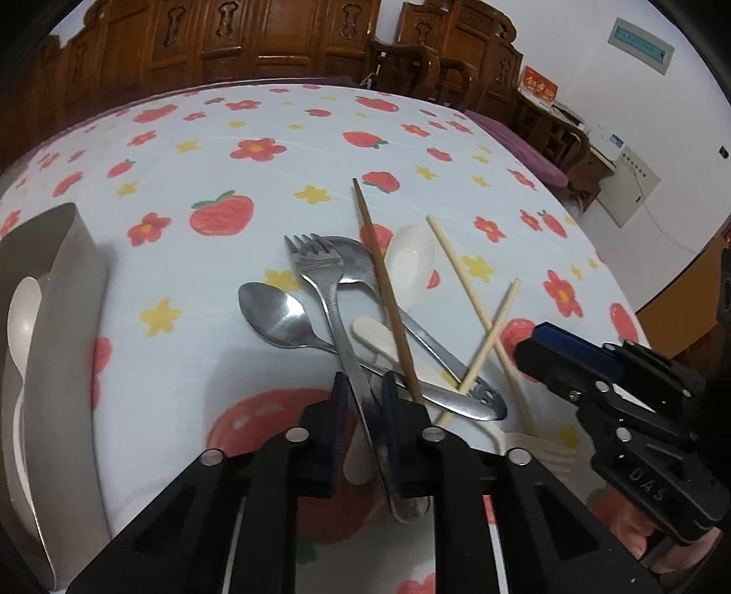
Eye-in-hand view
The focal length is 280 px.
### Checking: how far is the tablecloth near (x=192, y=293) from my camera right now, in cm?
14.0 centimeters

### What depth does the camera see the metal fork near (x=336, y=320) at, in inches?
5.7 inches

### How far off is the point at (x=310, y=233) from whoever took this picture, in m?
0.183 meters

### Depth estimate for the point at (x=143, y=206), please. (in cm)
16.4 centimeters

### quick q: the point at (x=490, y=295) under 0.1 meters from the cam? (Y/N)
N

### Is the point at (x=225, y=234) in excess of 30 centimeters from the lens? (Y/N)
N

